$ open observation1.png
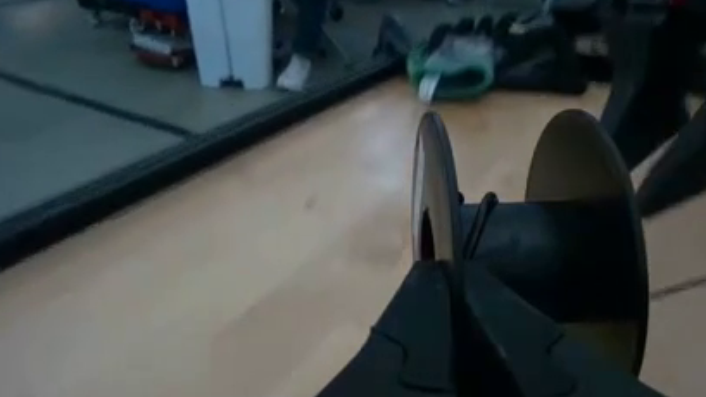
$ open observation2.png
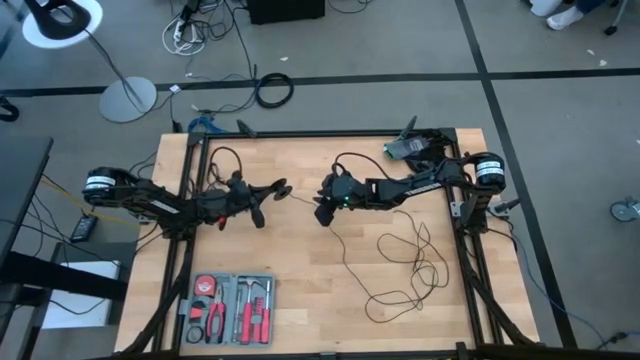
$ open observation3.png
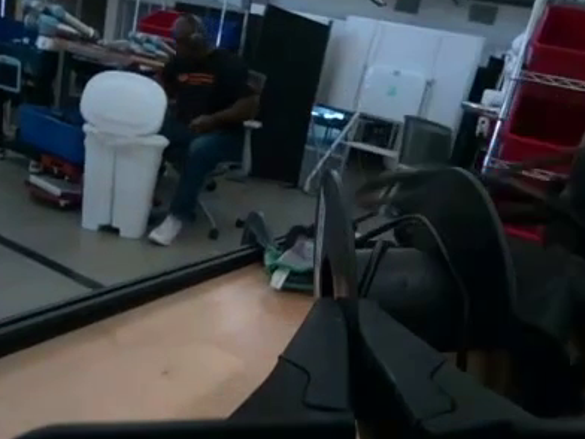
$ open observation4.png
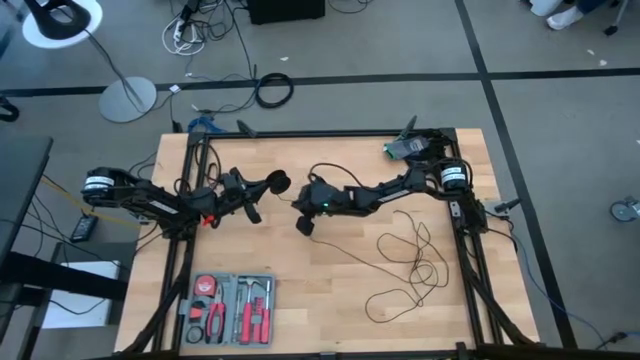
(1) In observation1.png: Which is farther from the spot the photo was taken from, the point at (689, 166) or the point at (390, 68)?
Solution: The point at (390, 68).
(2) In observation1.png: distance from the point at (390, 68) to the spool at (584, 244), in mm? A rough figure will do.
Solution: About 481 mm apart.
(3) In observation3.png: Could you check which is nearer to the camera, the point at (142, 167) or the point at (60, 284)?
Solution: That would be the point at (60, 284).
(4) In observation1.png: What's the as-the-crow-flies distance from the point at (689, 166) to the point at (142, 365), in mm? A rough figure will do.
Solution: Looks like 231 mm.
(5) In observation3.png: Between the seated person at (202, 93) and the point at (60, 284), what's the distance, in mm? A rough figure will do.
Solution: About 1479 mm, straight-line.
